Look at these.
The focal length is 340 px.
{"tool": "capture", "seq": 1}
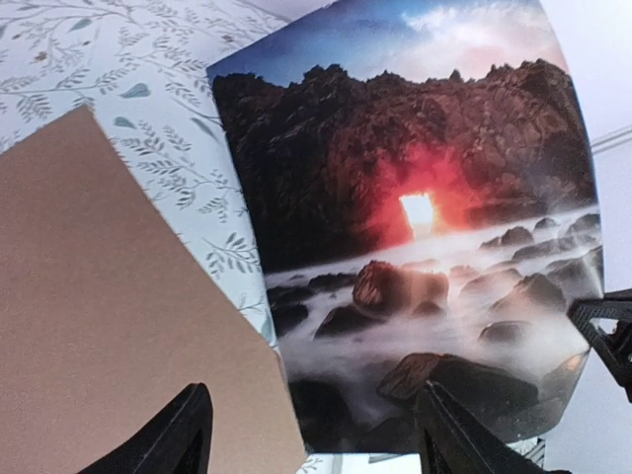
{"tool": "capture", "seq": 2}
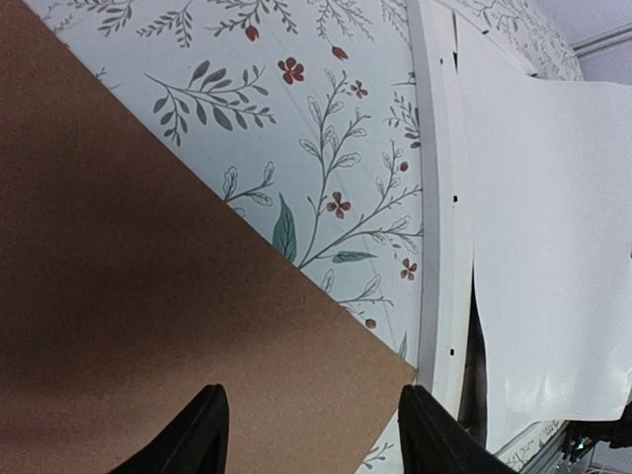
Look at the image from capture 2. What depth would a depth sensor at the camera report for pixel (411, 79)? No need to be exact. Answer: Depth: 22 cm.
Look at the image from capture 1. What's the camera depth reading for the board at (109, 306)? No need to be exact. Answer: Close to 23 cm.
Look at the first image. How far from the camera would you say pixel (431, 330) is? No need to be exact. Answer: I'd estimate 23 cm.
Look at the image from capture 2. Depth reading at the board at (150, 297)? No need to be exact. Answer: Approximately 13 cm.
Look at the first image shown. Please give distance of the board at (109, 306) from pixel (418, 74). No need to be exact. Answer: About 29 cm apart.
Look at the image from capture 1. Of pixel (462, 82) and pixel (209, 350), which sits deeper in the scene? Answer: Probably pixel (209, 350).
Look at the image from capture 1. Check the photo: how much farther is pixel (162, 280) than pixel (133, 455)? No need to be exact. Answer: Pixel (162, 280) is 21 cm farther back.
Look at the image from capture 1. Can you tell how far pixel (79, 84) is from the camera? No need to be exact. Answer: Looks like 25 cm.
